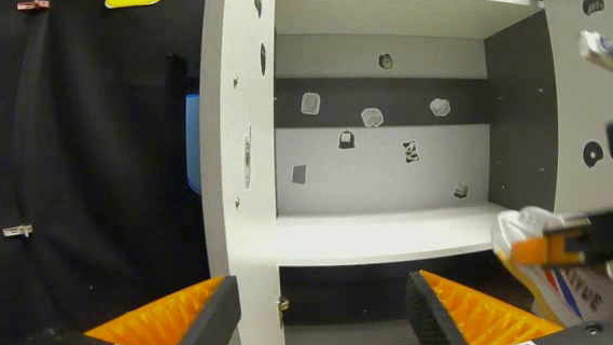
(1) Work out how far the surface at 404,175 is from the camera's viewpoint.
Solution: 30.0 inches.
(2) Give the depth of the surface at 372,136 relative to the camera.
Solution: 29.4 inches.
(3) How far off is the surface at 519,297 from whoever took this picture?
Solution: 21.8 inches.
(4) Camera distance of the surface at 467,326?
Solution: 3.9 inches.
(5) Which of these two is further from the camera: the surface at 94,193, the surface at 262,328?
Solution: The surface at 94,193.
